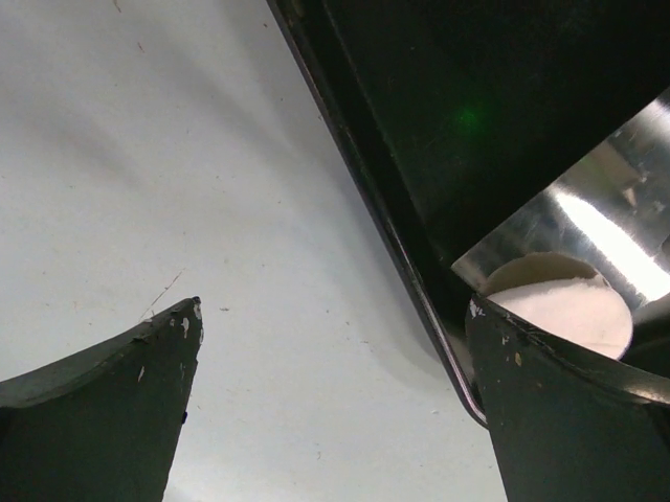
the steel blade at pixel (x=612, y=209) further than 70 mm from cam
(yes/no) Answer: yes
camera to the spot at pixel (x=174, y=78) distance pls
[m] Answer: 0.172 m
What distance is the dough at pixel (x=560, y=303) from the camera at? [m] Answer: 0.165 m
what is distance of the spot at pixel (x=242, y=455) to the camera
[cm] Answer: 24.4 cm
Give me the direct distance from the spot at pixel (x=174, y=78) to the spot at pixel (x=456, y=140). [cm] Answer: 11.1 cm
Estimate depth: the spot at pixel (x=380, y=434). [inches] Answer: 9.2 in
